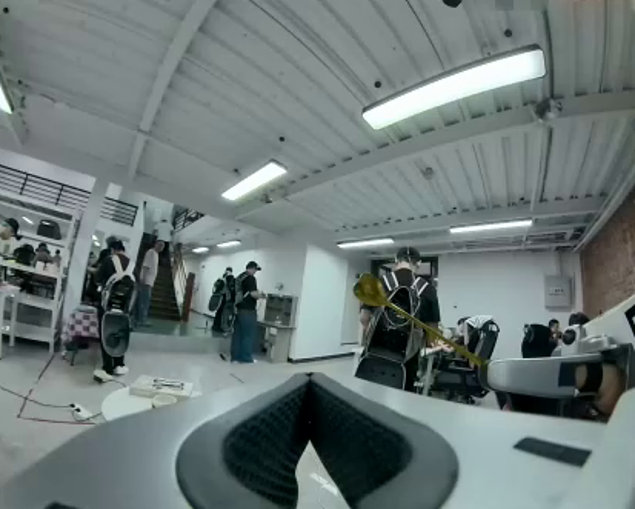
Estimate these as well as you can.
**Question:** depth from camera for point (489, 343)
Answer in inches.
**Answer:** Approximately 85.9 in.

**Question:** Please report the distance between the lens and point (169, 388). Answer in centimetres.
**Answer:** Somewhere near 87.0 cm.

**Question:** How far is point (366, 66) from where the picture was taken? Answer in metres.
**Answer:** The depth is 1.480 m.

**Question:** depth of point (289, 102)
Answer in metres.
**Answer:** It's about 1.898 m away.

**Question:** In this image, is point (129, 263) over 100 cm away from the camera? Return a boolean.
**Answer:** true

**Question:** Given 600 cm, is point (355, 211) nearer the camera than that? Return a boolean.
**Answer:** true

